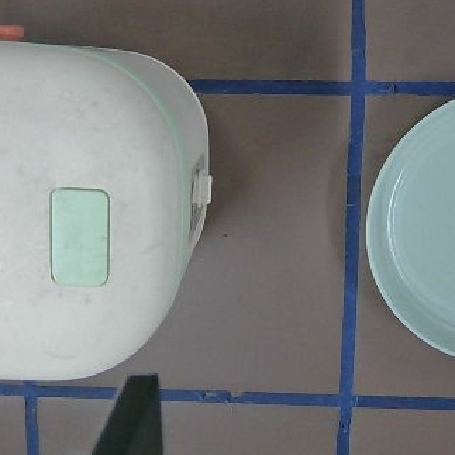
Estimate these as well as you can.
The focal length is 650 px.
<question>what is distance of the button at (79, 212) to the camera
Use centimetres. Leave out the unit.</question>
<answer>28.7</answer>
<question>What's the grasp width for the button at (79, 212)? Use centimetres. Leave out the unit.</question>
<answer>2.5</answer>
